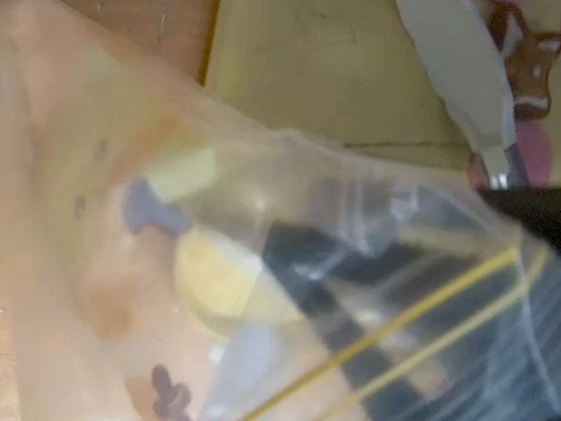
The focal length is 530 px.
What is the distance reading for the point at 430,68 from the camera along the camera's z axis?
0.298 m

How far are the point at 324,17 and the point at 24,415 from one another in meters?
0.220

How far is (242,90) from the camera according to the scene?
0.852ft

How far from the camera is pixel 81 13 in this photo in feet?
0.749

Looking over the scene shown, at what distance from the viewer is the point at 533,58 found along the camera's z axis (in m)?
0.311

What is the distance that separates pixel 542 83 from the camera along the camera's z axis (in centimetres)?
31.5

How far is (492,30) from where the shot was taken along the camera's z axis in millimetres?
310

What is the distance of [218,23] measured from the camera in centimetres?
25.2

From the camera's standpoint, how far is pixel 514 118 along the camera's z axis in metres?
0.304

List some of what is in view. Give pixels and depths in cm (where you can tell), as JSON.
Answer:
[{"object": "brown star cookie", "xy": [528, 66], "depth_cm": 31.3}, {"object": "clear resealable bag", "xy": [237, 353]}]

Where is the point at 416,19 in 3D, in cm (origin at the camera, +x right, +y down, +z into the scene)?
(5.6, -8.0, 29.3)

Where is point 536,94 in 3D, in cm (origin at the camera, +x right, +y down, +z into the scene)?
(11.2, -4.8, 31.4)
